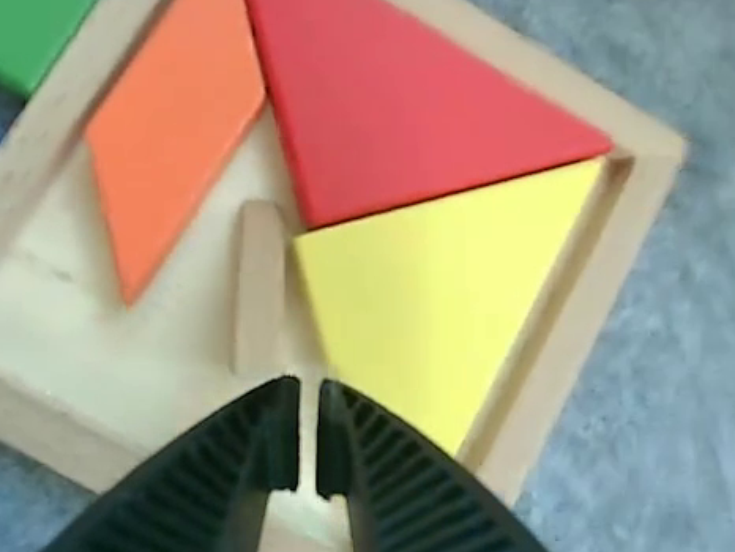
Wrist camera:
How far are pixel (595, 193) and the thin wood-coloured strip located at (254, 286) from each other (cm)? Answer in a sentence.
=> They're about 7.7cm apart.
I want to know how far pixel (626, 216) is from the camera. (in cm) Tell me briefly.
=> Maybe 15.5cm.
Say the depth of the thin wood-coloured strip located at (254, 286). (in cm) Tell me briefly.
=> About 14.4cm.
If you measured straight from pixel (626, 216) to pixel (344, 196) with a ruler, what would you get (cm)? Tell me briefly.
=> Around 6.2cm, point to point.
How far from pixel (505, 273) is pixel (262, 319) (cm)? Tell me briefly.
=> roughly 5.1cm
